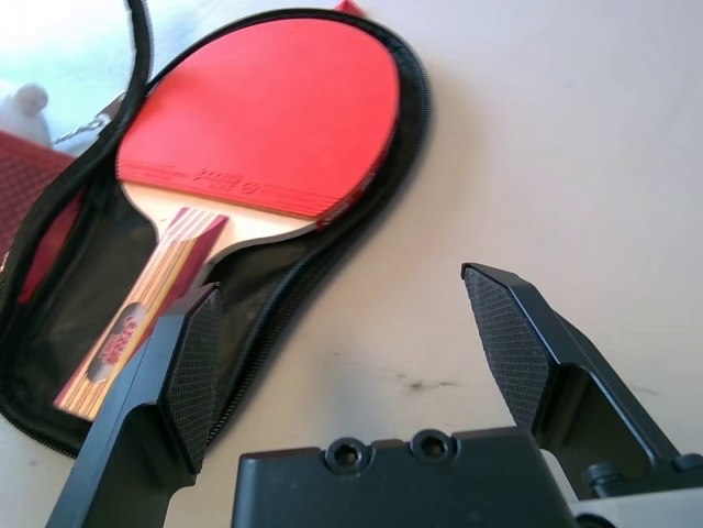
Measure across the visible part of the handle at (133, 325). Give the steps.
Real size ≈ 10.0 cm
Endpoints: (76, 415), (208, 211)
Size in the image = √((208 - 76)² + (415 - 211)²) = 243 px
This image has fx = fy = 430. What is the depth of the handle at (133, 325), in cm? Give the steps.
Depth = focal length · real size / size in the image = 430 · 10.0 / 243 = 17.7 cm
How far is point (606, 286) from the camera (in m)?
0.17
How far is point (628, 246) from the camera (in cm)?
17.7
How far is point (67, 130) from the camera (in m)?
0.27
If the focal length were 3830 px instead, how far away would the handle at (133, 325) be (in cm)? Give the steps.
Depth = focal length · real size / size in the image = 3830 · 10.0 / 243 = 157.6 cm
